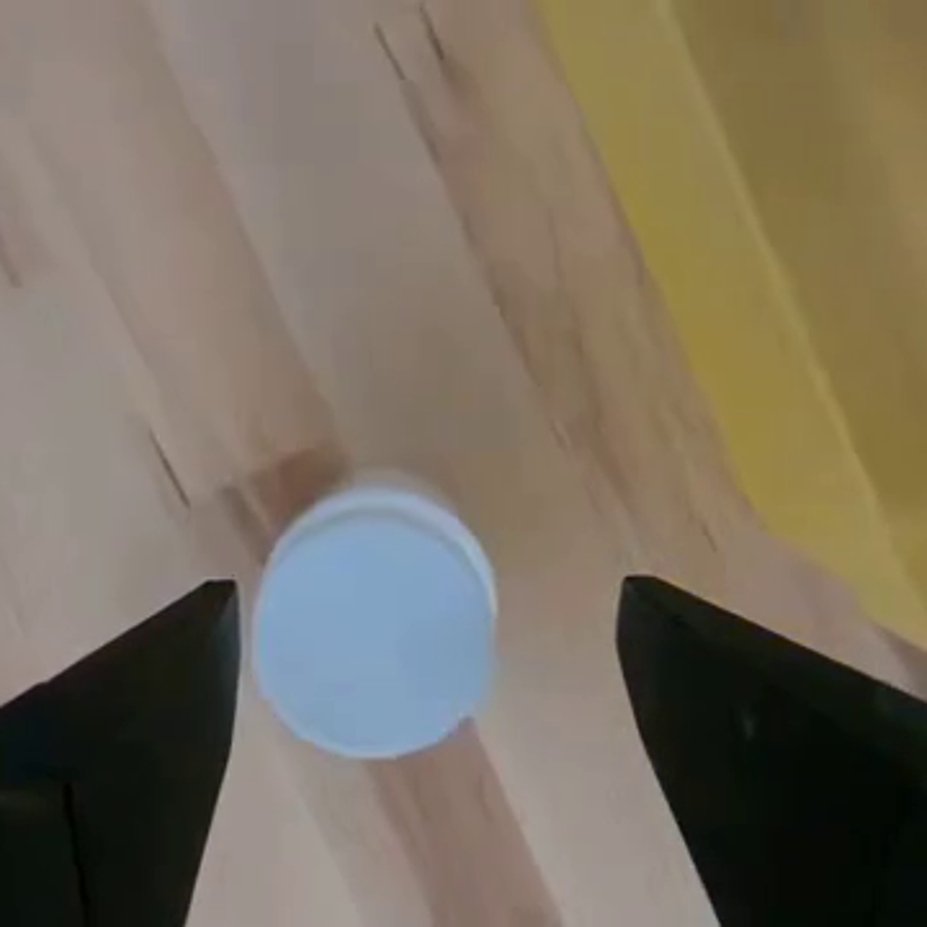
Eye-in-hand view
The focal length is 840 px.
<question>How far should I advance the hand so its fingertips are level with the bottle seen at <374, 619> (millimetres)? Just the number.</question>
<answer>9</answer>
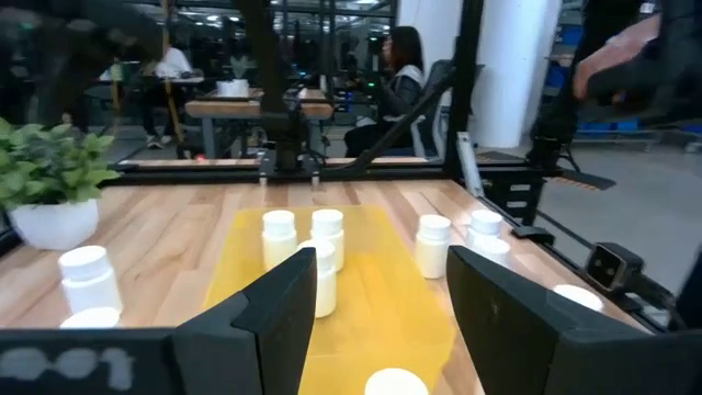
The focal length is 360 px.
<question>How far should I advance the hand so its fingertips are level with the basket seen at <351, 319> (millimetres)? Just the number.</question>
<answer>200</answer>
